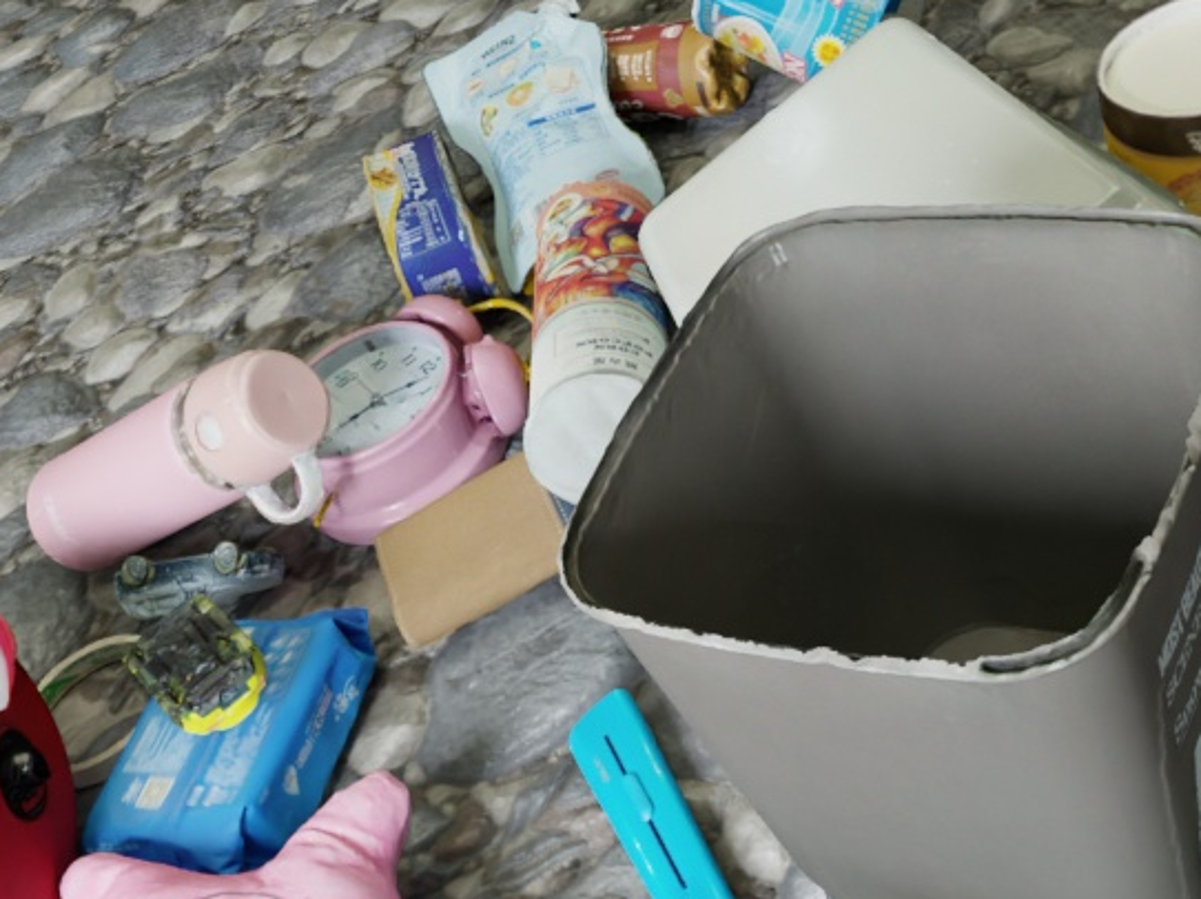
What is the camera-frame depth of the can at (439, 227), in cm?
116.2
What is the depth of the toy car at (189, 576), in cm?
103.0
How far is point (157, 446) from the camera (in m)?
0.997
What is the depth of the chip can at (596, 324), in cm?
100.7
